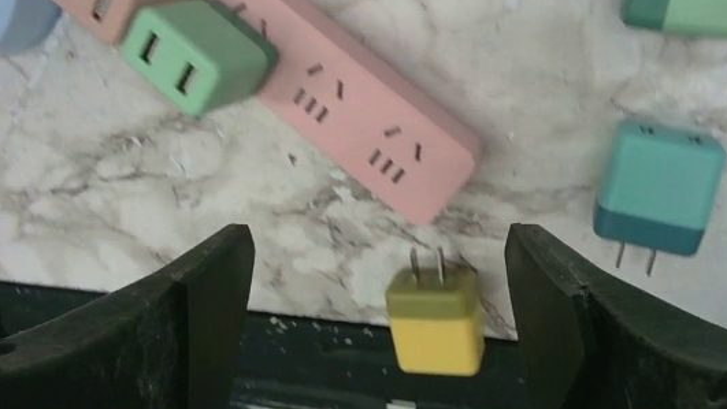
**Question:** Suppose a tracker confused the two and placed the pink power strip located at 377,125 at the plug located at 667,162's location. In the image, is its error toward the left or right?
**Answer:** Right

**Question:** Using pixel coordinates with the origin at the top-left corner, does the plug located at 667,162 have a larger x value than the pink power strip located at 377,125?
**Answer:** Yes

